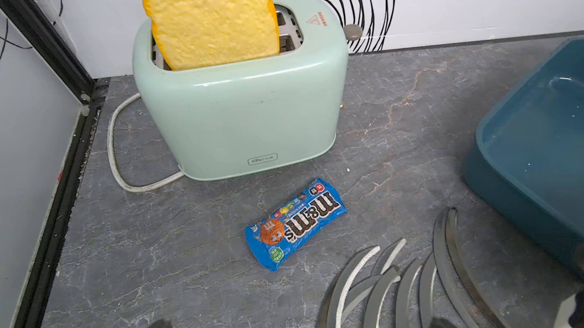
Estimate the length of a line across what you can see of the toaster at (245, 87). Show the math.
True span ~ 20.4 cm
Edge pixels: (146, 106), (346, 69)
Span in pixels = sqrt((346 - 146)**2 + (106 - 69)**2) = 203 px
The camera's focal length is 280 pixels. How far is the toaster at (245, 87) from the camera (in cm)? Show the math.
Depth = focal length * true span / span in pixels = 280 * 20.4 / 203 = 28.1 cm
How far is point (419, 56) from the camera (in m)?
0.525
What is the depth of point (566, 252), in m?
0.308
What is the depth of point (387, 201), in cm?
37.5
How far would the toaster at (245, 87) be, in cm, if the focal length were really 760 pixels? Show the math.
Depth = focal length * true span / span in pixels = 760 * 20.4 / 203 = 76.4 cm
